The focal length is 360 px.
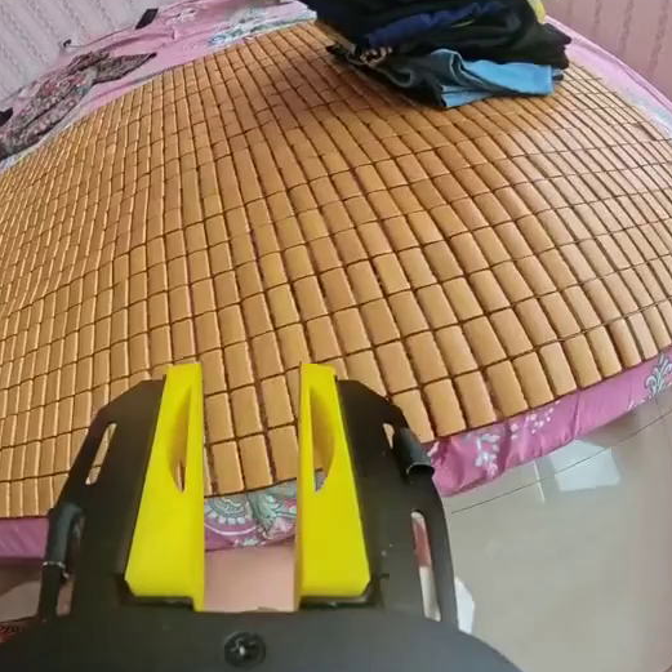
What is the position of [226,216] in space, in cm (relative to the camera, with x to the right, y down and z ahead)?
(-10.3, -11.9, 33.1)

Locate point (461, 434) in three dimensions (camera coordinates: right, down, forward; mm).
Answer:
(82, 60, 222)

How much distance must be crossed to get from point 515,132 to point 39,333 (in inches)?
22.27

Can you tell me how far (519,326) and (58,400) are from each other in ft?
1.295

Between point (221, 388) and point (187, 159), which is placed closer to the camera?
point (221, 388)

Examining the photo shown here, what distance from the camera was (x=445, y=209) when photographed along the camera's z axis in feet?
0.985

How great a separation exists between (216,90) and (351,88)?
0.219 m

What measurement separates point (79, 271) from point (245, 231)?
8.15 inches

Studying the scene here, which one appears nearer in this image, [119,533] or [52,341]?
[119,533]

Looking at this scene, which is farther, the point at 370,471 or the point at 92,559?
the point at 370,471

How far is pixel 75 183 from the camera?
42.7 cm

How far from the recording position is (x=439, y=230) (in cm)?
29.4

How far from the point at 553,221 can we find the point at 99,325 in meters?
0.425

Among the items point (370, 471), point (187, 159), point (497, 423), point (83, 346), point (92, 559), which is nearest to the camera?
point (92, 559)

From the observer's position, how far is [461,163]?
0.323 m

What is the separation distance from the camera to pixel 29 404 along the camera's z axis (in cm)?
26.7

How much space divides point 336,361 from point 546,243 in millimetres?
200

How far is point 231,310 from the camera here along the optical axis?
28.1 cm

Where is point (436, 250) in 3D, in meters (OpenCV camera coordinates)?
(0.081, -0.067, 0.284)

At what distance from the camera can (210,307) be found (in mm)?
285

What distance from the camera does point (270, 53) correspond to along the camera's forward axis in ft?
1.662

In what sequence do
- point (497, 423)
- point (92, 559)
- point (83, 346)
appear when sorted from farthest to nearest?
point (83, 346) → point (497, 423) → point (92, 559)

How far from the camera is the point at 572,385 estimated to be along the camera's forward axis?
22.5 centimetres
